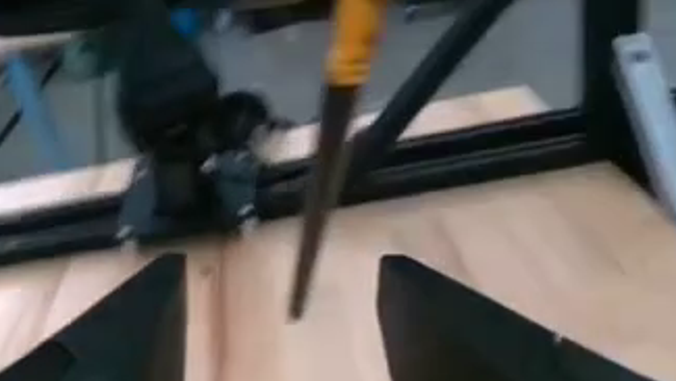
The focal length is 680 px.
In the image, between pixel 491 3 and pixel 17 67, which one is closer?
pixel 491 3

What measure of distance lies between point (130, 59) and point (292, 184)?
185mm

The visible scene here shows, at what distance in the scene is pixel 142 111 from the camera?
512mm

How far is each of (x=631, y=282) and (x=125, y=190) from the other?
0.438m

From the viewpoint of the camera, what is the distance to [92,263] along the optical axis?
571 mm

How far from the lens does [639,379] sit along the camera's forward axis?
71 millimetres

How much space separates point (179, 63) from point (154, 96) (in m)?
0.033

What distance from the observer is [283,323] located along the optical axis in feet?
1.557

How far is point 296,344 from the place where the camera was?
1.487 ft

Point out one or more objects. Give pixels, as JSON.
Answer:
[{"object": "paintbrush", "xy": [342, 40]}]

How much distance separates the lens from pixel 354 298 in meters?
0.489

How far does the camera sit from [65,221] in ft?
2.025

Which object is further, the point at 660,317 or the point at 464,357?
the point at 660,317

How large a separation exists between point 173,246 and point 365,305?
0.622ft

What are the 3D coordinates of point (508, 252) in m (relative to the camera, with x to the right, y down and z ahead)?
(0.120, 0.045, 0.517)

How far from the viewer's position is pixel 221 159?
0.614 meters

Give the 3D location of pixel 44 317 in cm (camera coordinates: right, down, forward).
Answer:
(-23.5, 10.2, 51.1)

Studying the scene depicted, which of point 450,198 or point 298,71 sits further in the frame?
point 298,71
